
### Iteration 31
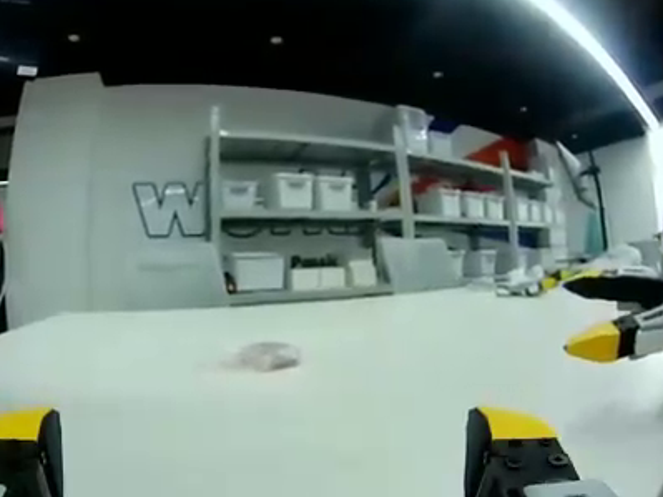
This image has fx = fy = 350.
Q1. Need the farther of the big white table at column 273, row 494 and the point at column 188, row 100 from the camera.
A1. The point at column 188, row 100

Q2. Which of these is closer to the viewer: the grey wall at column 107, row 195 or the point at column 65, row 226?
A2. The point at column 65, row 226

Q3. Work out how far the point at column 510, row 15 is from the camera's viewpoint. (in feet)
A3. About 7.4 feet

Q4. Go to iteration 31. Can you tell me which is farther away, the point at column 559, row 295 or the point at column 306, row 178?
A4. The point at column 306, row 178


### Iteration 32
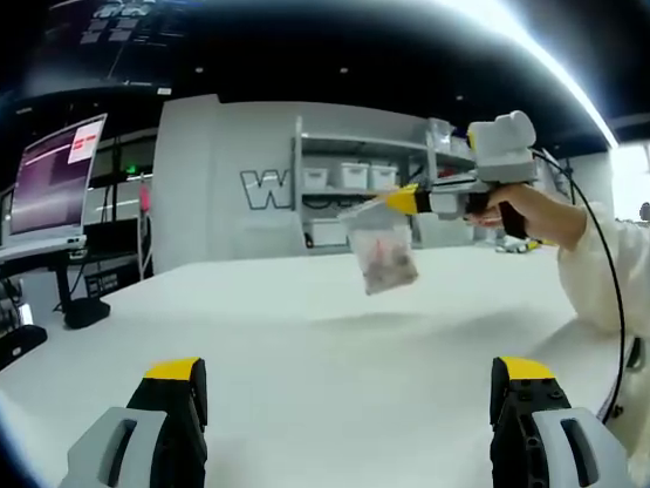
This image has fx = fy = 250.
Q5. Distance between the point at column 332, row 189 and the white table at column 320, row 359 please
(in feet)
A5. About 7.5 feet

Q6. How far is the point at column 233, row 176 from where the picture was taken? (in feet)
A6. About 9.0 feet

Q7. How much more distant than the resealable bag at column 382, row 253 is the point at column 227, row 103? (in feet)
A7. About 7.8 feet

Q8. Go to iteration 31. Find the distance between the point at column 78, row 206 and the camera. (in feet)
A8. About 7.1 feet

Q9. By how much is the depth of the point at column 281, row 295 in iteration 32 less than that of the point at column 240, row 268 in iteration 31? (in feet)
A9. 6.8 feet


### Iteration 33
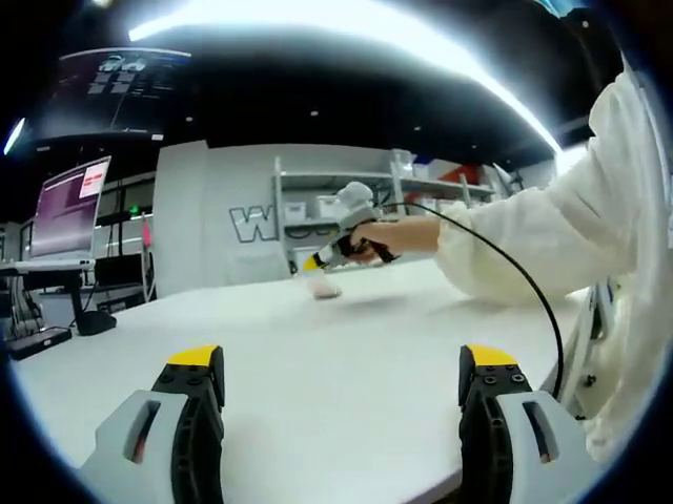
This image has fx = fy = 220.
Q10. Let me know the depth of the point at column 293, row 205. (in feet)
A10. About 8.9 feet

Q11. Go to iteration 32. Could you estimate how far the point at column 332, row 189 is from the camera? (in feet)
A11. About 7.9 feet

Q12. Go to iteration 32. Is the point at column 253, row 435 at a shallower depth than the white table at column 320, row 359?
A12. Yes

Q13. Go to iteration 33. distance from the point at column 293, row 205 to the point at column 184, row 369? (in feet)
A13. About 9.1 feet

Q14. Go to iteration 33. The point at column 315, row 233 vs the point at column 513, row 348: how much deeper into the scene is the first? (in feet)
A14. About 10.3 feet

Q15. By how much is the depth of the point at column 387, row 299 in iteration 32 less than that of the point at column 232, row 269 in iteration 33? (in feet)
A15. 3.2 feet

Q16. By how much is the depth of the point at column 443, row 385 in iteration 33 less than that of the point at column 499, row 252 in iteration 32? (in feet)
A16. 2.8 feet

